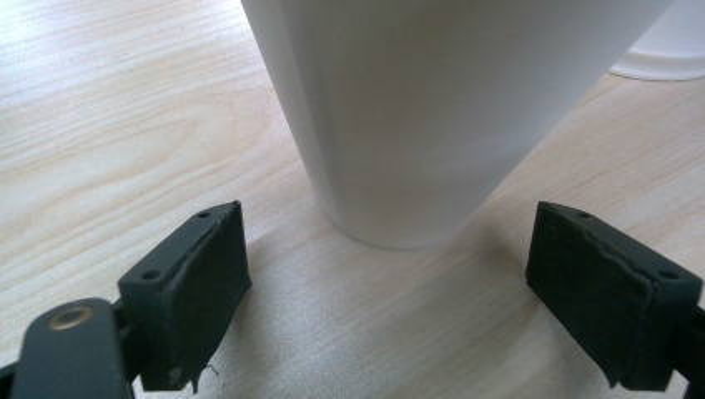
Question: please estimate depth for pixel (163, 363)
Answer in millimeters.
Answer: approx. 60 mm

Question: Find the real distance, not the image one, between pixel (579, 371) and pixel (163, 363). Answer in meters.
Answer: approx. 0.10 m

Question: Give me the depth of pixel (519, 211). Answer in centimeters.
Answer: approx. 11 cm

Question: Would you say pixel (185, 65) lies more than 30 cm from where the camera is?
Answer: nope

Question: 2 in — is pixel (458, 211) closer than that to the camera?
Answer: nope

